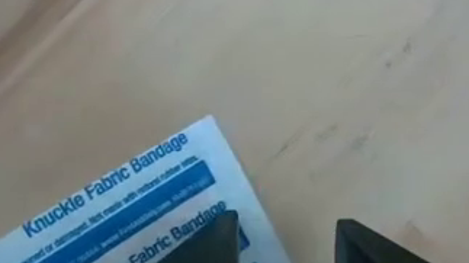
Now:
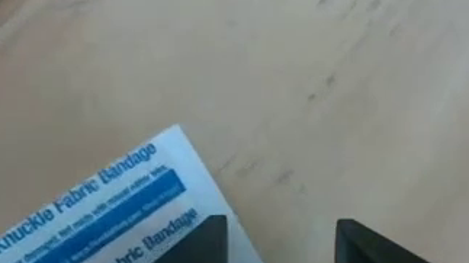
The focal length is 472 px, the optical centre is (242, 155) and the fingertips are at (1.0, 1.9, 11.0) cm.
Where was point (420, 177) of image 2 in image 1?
out of view
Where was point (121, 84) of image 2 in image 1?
[187, 58]
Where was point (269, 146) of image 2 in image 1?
[327, 121]
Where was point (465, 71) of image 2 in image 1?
out of view
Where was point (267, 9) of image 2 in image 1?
out of view
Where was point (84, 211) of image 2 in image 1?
[115, 198]
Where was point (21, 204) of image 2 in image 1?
[59, 187]
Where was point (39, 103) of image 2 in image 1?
[106, 77]
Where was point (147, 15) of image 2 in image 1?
out of view
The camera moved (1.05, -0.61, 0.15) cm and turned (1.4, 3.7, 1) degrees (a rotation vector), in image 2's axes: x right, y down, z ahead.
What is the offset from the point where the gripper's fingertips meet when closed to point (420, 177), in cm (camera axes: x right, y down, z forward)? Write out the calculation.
In image 1: out of view, so can't triangulate
Estimated depth ≈ 13.7 cm
Right of the camera = (x − centre x) × depth / focal length = (420 − 242) × 13.7 / 472 = 5.2 cm
Down from the camera = (y − centre y) × depth / focal length = (177 − 155) × 13.7 / 472 = 0.6 cm
From the fingertips = (right, down, depth) − fingertips = (5.2, 0.6, 13.7) − (1.0, 1.9, 11.0) = (4.2, -1.3, 2.7) cm
Between the fingers? no
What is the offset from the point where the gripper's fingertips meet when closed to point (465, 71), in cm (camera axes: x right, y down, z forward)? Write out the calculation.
In image 1: out of view, so can't triangulate
Estimated depth ≈ 14.2 cm
Right of the camera = (x − centre x) × depth / focal length = (465 − 242) × 14.2 / 472 = 6.7 cm
Down from the camera = (y − centre y) × depth / focal length = (71 − 155) × 14.2 / 472 = -2.5 cm
From the fingertips = (right, down, depth) − fingertips = (6.7, -2.5, 14.2) − (1.0, 1.9, 11.0) = (5.7, -4.4, 3.2) cm
Between the fingers? no
